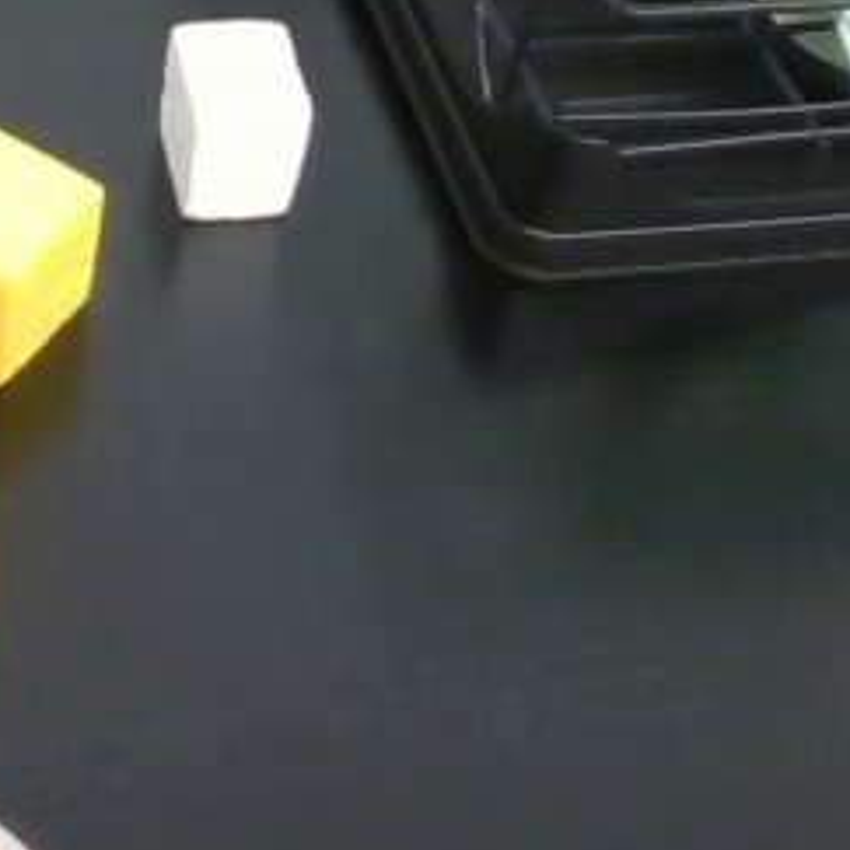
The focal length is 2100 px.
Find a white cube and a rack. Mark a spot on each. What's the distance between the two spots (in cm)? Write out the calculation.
White cube: at (236, 103), depth ~ 50.2 cm
Rack: at (624, 117), depth ~ 51.4 cm
Gap across the image ~ 9.4 cm
Depth gap = 51.4 - 50.2 = 1.2 cm
Distance = sqrt(gap across the image**2 + depth gap**2) = sqrt(9.4**2 + 1.2**2) = 9.5 cm
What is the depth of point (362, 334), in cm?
50.1
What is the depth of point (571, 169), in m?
0.517
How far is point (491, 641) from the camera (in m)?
0.440
